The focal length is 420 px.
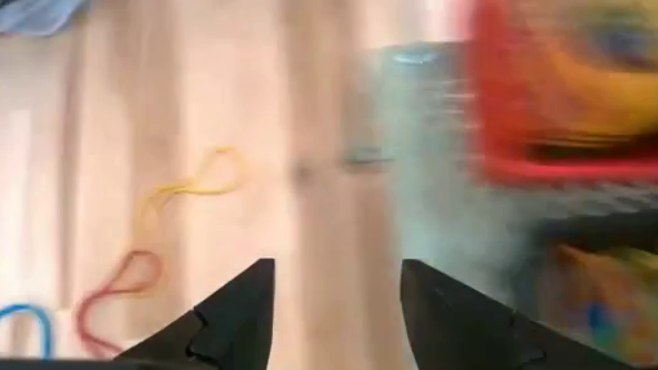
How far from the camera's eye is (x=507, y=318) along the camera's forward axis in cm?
7.2

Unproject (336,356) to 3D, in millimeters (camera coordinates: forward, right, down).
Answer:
(302, 5, 125)

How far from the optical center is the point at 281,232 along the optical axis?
326mm

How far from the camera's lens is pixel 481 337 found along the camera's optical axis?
0.067 metres

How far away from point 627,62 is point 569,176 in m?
0.038

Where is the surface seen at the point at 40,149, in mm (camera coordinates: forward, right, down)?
(333, -240, -30)

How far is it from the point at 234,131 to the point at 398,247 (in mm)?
163

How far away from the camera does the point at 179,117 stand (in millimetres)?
348

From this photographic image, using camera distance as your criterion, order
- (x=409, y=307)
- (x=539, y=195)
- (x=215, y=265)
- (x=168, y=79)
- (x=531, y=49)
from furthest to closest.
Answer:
(x=168, y=79) > (x=215, y=265) > (x=531, y=49) > (x=539, y=195) > (x=409, y=307)

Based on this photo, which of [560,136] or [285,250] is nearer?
[560,136]

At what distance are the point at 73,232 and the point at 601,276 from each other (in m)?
0.342

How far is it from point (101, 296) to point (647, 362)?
32.3 cm

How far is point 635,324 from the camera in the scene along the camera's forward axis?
16.5 cm

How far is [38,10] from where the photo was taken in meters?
0.356

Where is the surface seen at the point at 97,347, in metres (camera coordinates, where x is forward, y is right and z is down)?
(0.292, -0.171, 0.120)

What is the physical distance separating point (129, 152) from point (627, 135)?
32.5 centimetres

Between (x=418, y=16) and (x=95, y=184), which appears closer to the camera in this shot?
(x=95, y=184)

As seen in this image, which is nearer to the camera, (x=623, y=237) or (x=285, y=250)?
(x=623, y=237)

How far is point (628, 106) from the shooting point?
0.467 ft

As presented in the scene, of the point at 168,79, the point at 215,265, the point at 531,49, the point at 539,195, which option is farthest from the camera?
the point at 168,79

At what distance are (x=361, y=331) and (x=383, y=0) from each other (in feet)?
0.948

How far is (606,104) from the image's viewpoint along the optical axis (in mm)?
150

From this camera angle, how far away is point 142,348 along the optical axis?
0.058 m
